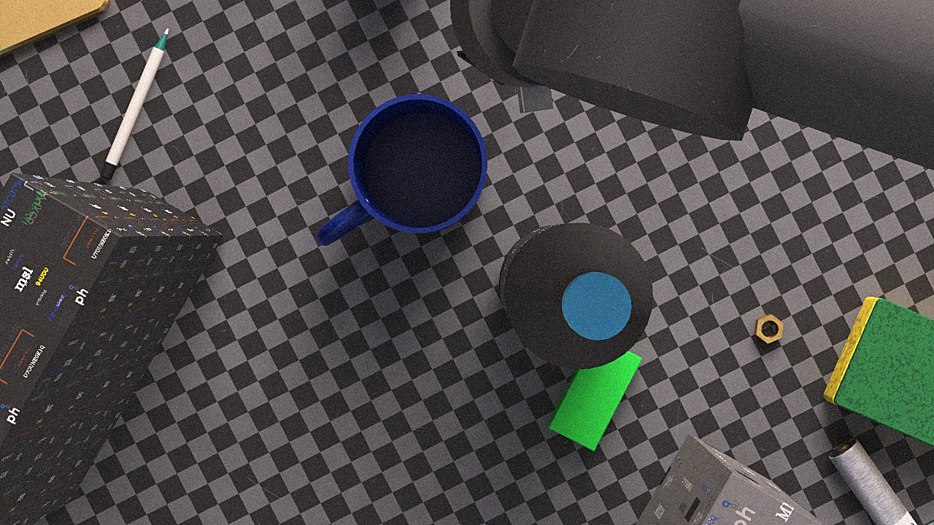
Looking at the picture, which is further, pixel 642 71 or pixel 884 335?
pixel 884 335

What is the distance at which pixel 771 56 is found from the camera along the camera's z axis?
23.19 inches

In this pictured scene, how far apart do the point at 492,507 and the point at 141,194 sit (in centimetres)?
29.4

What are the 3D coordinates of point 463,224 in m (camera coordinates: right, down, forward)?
(-0.002, -0.024, 1.012)

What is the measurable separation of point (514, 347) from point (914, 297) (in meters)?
0.255

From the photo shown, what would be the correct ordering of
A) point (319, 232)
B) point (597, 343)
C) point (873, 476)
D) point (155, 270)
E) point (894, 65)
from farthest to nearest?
point (873, 476) > point (319, 232) > point (155, 270) > point (597, 343) > point (894, 65)

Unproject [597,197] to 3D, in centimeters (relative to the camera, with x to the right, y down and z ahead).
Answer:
(8.2, -4.1, 101.2)

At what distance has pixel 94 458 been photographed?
1009mm

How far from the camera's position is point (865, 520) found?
3.332 ft

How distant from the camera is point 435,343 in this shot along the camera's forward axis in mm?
1013

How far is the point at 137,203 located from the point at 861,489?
1.557 ft

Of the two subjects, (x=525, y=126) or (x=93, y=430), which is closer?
(x=93, y=430)

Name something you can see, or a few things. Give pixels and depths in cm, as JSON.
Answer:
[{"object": "mug", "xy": [412, 168], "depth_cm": 100.7}, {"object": "pen", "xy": [134, 108], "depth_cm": 100.3}]

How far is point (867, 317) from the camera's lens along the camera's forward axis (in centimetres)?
98.6

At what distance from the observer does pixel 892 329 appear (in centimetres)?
97.8

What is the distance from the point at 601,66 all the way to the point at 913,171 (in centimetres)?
48.9

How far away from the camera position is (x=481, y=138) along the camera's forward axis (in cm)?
90.5

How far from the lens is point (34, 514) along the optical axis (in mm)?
907
